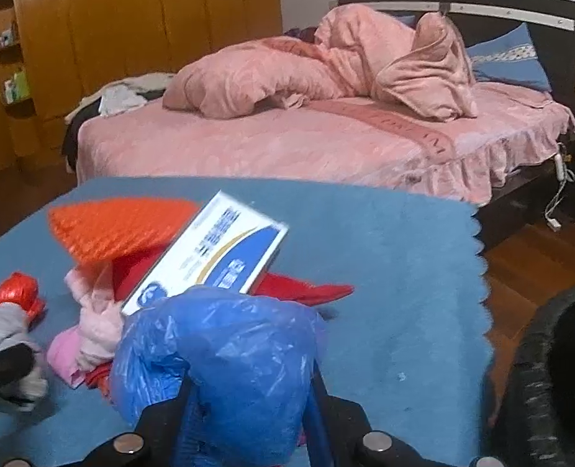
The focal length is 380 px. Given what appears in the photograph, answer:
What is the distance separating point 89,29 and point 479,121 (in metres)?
2.800

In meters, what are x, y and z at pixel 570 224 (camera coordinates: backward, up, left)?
(-1.361, 0.079, -1.271)

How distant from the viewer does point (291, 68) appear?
1.093 meters

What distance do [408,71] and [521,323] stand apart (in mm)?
773

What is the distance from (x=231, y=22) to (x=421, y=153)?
2950 mm

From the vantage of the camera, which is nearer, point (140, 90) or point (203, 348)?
point (203, 348)

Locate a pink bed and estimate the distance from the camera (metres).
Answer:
[313,141], 0.819 metres

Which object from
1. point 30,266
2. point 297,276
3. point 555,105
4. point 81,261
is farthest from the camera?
point 555,105

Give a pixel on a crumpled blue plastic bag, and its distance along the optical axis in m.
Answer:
[225,346], 0.105 m

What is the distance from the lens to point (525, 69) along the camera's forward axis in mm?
1461

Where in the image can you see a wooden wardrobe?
[77, 5]

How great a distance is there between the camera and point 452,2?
6.079 ft

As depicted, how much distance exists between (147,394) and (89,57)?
3167 millimetres

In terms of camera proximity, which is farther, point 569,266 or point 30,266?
point 569,266

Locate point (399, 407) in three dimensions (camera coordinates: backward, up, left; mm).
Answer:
(-201, -100, -68)

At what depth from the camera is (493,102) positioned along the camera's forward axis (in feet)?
4.236

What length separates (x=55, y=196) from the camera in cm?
207.3

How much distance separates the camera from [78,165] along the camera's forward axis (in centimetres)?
154.7

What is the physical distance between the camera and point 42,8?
6.847ft

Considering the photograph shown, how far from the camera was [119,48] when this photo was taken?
2.611 metres
